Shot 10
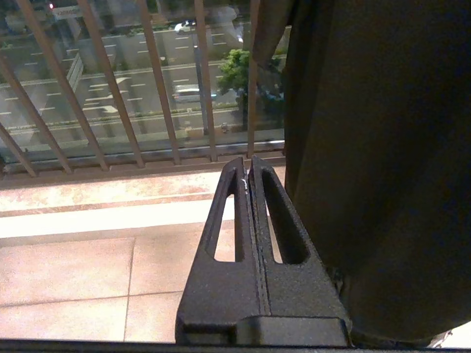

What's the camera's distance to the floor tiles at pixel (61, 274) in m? 1.170
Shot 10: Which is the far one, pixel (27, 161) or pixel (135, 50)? pixel (27, 161)
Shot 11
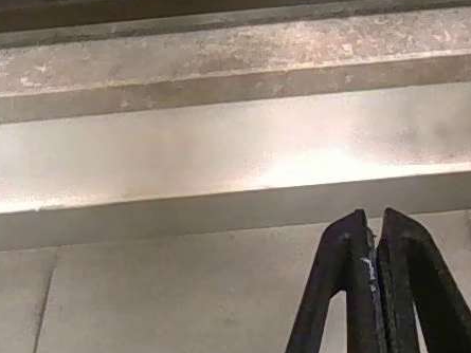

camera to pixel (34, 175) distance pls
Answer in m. 0.934
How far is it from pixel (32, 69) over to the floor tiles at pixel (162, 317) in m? 0.327
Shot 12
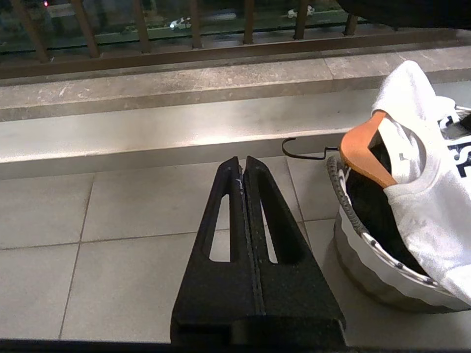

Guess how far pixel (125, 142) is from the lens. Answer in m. 0.885
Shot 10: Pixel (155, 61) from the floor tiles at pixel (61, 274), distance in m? 0.871
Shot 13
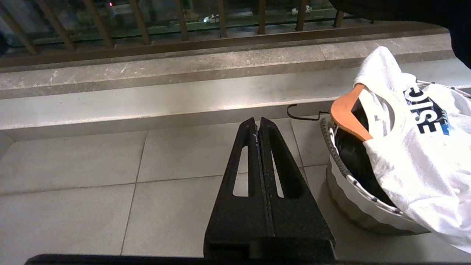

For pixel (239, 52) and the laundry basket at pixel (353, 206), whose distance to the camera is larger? pixel (239, 52)
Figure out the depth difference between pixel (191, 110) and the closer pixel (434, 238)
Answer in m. 0.277
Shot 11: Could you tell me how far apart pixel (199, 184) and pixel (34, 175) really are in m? 0.211
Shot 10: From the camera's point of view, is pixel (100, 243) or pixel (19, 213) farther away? pixel (100, 243)
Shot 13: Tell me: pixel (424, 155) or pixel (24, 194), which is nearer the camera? pixel (424, 155)
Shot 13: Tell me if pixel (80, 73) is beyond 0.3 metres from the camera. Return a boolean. True
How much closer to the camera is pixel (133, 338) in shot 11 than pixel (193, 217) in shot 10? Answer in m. 0.385
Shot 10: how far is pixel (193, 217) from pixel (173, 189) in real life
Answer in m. 0.198
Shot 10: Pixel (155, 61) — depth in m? 0.848
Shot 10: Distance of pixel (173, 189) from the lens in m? 1.089
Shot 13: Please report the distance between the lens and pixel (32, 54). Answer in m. 0.771
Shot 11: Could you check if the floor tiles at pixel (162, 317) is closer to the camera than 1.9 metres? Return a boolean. True
